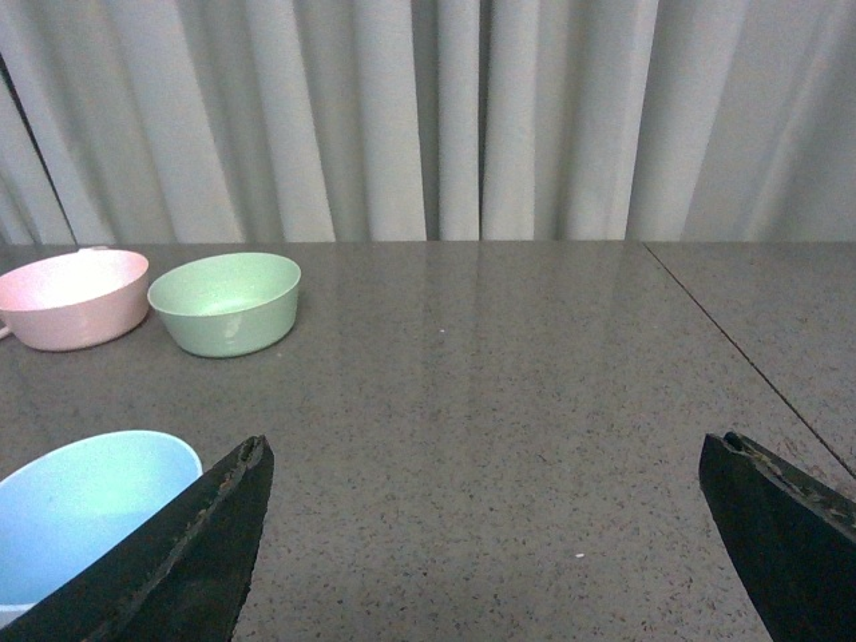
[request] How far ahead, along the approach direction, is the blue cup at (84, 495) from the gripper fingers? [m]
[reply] 0.077 meters
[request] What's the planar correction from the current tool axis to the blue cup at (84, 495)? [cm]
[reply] Left: 15.0 centimeters, down: 9.9 centimeters
